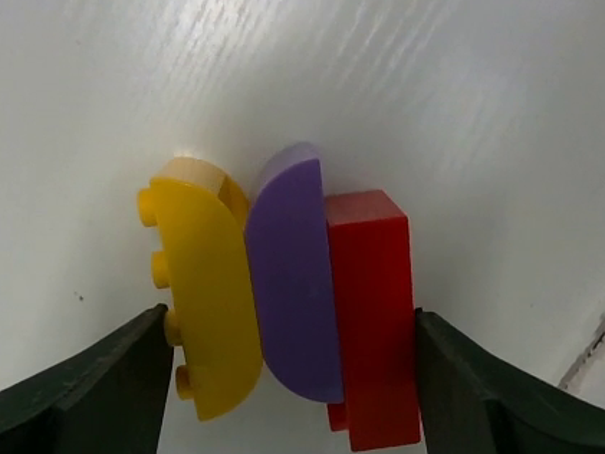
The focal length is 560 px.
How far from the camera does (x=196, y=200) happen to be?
0.416 ft

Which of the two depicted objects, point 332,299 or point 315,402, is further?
point 315,402

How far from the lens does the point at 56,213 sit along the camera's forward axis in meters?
0.16

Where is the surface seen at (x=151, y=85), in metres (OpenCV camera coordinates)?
(-0.039, -0.037, 0.149)

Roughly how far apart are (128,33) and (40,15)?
2.1cm

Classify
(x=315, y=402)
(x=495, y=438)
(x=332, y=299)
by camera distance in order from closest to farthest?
(x=495, y=438) < (x=332, y=299) < (x=315, y=402)

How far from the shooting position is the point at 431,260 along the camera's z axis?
16.6 cm

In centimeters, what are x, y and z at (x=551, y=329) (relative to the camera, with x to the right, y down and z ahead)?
(7.9, 3.2, 17.4)

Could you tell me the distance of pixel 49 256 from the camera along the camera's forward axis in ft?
0.52

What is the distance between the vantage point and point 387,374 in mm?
138

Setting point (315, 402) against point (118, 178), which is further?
point (315, 402)

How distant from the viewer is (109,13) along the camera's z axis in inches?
5.65

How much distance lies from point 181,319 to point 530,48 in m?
0.12

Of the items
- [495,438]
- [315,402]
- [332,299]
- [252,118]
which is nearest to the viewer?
[495,438]

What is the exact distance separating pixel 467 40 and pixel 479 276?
6.7 cm

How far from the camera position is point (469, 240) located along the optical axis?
16.5 centimetres

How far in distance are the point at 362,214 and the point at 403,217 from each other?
10 millimetres

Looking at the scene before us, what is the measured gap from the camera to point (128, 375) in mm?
113

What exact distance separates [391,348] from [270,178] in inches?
1.99

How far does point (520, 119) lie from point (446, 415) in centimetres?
8.8

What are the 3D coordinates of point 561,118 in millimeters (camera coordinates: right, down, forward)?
(73, -30, 157)

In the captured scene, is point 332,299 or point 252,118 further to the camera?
point 252,118

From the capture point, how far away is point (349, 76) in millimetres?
151
